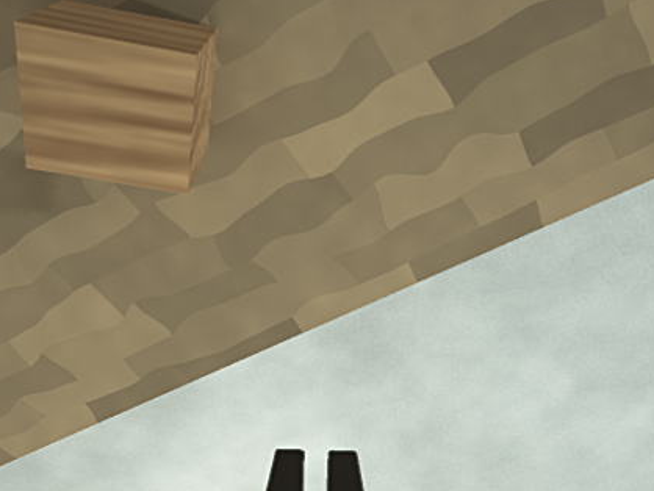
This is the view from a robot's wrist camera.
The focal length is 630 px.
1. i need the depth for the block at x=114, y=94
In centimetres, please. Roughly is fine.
15
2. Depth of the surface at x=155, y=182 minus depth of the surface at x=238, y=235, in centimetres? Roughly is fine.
-4
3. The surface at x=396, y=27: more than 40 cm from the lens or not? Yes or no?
no
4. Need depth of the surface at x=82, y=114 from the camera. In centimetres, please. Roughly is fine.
16
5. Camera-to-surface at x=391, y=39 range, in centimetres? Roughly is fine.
17
